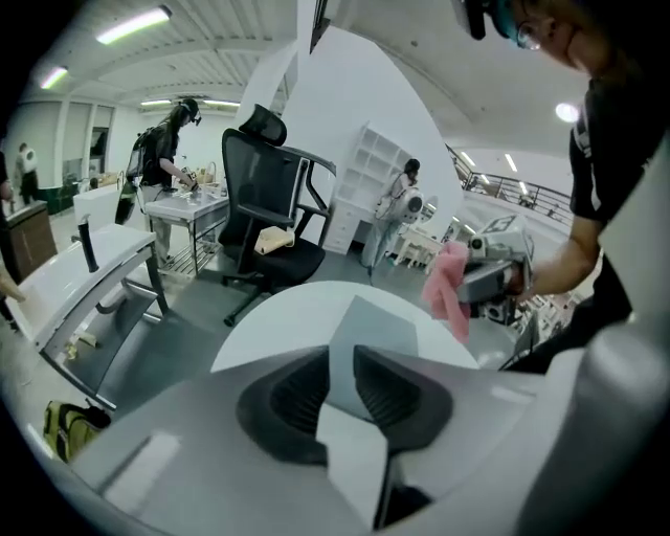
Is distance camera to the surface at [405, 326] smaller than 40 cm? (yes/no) Yes
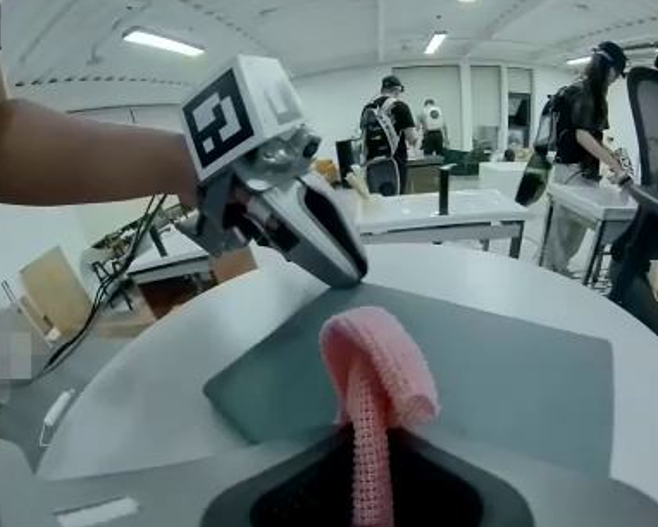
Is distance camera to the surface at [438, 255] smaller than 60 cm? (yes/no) Yes
